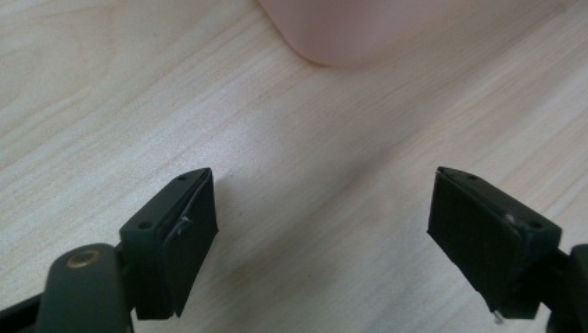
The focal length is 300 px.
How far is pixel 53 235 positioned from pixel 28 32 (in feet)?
0.241

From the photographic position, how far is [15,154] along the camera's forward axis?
4.07 inches

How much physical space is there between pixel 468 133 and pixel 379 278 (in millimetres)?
72

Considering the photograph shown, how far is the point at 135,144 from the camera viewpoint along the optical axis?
0.358ft

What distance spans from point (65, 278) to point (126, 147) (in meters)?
0.063

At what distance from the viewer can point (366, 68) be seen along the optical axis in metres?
0.125

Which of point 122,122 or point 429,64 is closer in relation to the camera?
point 122,122

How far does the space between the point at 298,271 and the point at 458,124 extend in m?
0.091

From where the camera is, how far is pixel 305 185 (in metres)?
0.116

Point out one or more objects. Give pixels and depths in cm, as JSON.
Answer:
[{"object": "pink box", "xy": [347, 28], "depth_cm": 12.5}]

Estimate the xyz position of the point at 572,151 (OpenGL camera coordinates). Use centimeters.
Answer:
(12.5, 0.7, -13.5)

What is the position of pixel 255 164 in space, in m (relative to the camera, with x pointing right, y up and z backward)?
(-0.015, 0.001, -0.115)

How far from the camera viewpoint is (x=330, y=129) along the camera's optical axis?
0.395 feet

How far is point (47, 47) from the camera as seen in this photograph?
4.27 inches

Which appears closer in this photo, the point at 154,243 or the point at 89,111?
the point at 154,243

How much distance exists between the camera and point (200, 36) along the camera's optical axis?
0.117 metres

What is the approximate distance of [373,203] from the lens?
12.0cm

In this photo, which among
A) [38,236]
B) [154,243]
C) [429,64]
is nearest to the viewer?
[154,243]
